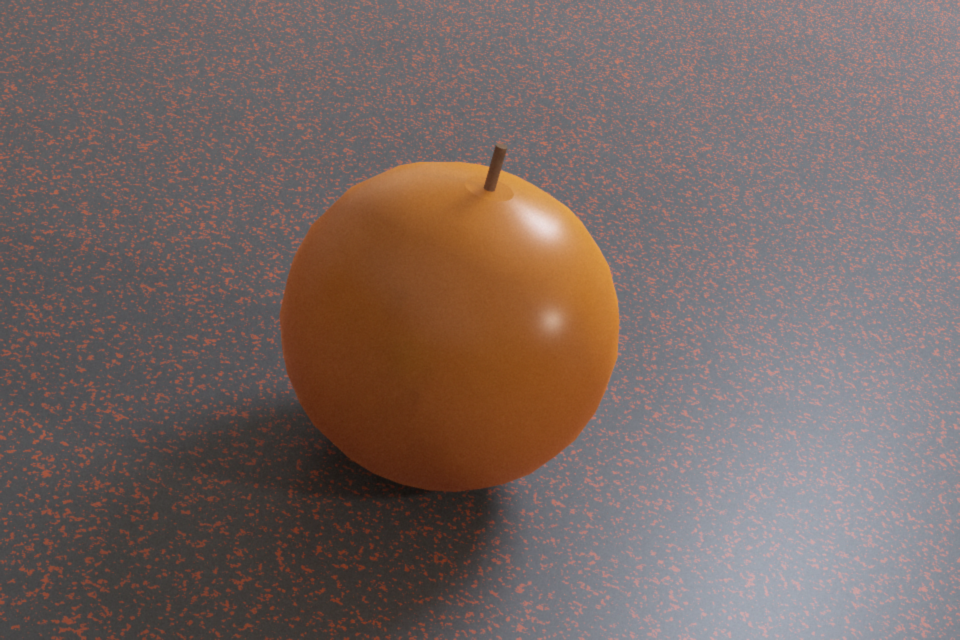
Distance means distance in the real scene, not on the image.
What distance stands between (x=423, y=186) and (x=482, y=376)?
44 mm

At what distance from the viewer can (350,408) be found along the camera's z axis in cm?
32.2

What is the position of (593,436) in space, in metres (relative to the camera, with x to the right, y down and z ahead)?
(0.028, 0.029, 0.389)

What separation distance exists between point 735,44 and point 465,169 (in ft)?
1.222

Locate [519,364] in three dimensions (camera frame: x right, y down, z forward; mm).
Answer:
(8, 9, 315)

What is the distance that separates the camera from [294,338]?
331 mm

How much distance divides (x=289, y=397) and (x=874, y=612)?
144 mm

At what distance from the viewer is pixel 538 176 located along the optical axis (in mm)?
513

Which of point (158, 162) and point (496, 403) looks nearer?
point (496, 403)

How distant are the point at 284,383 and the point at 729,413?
0.394 ft

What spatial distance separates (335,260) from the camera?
0.323 m

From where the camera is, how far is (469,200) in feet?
1.069

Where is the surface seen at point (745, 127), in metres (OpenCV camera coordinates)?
(0.101, -0.074, 0.600)

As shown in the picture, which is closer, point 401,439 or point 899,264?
point 401,439

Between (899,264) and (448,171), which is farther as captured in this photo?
(899,264)

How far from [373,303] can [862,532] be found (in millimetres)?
145

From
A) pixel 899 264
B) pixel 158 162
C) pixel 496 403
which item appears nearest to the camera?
pixel 496 403

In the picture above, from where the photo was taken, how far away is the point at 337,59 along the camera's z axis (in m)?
0.554

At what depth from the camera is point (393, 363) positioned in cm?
31.4

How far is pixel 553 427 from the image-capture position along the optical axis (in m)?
0.328

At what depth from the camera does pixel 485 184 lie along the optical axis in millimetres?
331

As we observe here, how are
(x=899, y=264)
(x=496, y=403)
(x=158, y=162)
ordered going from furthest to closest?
(x=899, y=264)
(x=158, y=162)
(x=496, y=403)

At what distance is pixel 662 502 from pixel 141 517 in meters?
0.124
